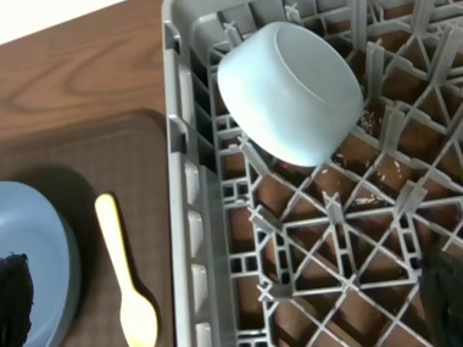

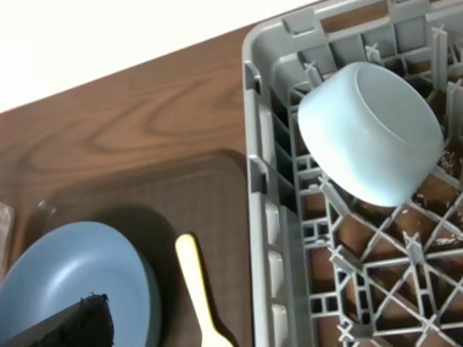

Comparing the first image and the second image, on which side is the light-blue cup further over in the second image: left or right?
right
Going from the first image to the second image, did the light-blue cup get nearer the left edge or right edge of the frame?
right edge
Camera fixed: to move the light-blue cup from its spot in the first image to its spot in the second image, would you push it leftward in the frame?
no
